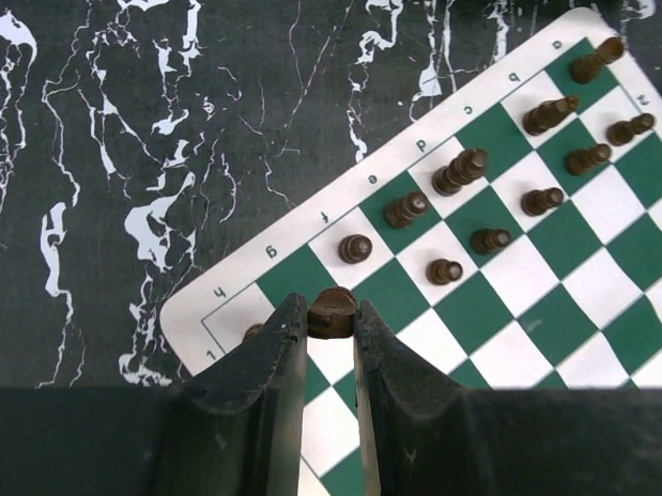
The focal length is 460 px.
Input: For this image, determine the depth of pixel (547, 142). Answer in millimetres. Format: JSON
Output: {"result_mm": 284}
Input: Tell me if pixel (36, 124) is beyond 620 mm from the camera. Format: JSON
Output: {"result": false}
Input: What distance is pixel (283, 242) from the camera at? Answer in millimetres. Format: JSON
Output: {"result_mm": 267}
Input: Report the depth value at pixel (6, 337). Answer in millimetres. Format: JSON
Output: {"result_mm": 253}
Input: How much distance separates the camera from pixel (445, 188)? Answer in millimetres. Format: JSON
Output: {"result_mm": 267}
